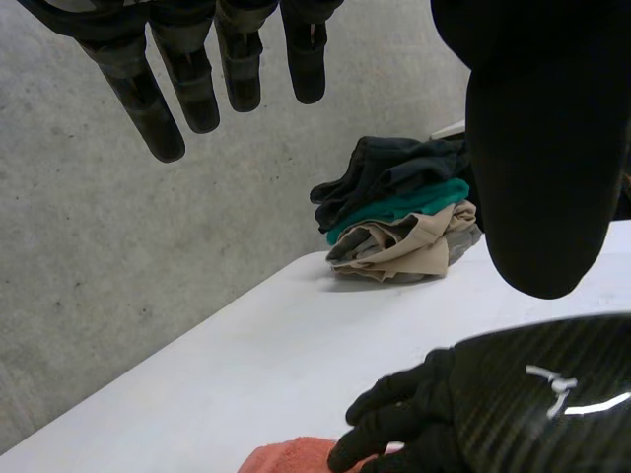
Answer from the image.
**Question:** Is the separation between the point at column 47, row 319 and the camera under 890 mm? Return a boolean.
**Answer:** true

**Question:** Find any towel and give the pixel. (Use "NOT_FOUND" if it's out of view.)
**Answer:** column 297, row 457

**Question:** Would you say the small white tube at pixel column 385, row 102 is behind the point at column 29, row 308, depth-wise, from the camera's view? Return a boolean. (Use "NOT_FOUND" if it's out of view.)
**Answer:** NOT_FOUND

